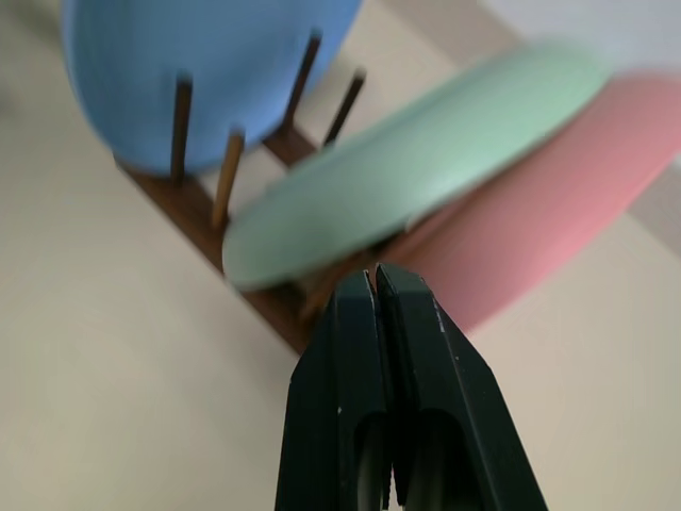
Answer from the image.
Compute the norm of the vector from the surface at [244, 83] to the surface at [253, 131]. A rough figure will do.
36 millimeters
How far is the surface at [165, 205] from where the picture was taken? A rough figure will do.
252 millimeters
Q: distance between the surface at [165, 205] and the surface at [452, 363]? A rough figure will do.
228 millimeters
I'd like to know the distance between the surface at [365, 200] and the surface at [485, 366]. A rough figure will do.
75 millimeters
Which lies at the greater depth: the surface at [365, 200] or the surface at [485, 366]?
the surface at [365, 200]
Tell me: the surface at [244, 83] or the surface at [452, 363], which is nearer the camera?
the surface at [452, 363]
the depth at the surface at [215, 345]? A rough figure will do.
238 millimeters
